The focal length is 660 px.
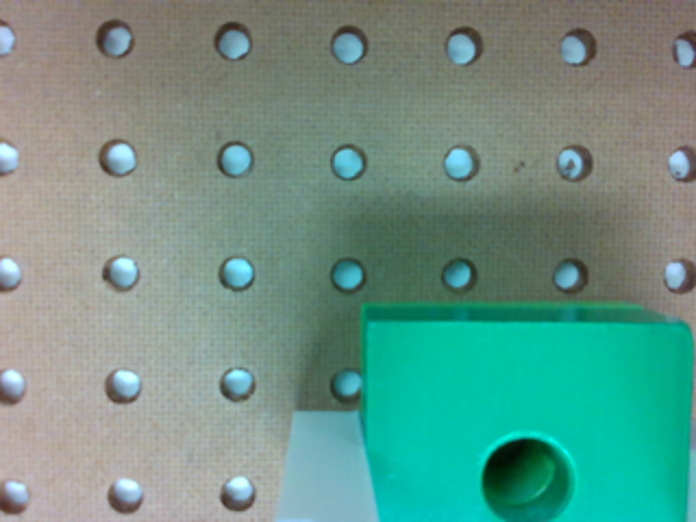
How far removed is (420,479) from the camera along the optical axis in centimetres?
12.2

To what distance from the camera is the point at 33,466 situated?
0.152m

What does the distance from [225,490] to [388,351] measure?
60mm

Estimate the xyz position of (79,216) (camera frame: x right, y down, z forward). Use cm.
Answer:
(-5.9, -1.0, 14.8)

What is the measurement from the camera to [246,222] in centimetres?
14.9

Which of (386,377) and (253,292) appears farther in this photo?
(253,292)

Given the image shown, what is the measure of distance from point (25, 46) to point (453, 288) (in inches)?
4.24

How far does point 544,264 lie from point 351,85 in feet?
0.195

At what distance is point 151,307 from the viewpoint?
0.150 m

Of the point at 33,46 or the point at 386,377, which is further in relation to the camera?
the point at 33,46

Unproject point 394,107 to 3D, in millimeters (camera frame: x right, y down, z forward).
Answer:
(10, -34, 148)

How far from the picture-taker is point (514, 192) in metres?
0.151

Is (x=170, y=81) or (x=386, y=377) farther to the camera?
(x=170, y=81)

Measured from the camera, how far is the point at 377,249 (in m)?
0.151

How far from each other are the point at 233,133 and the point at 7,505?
0.099 m

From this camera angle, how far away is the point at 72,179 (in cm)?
14.7

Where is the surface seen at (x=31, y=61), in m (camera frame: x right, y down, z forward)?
(-0.068, -0.043, 0.145)

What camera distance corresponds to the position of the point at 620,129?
0.495 feet

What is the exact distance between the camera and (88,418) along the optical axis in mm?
151

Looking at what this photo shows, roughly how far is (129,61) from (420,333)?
86mm
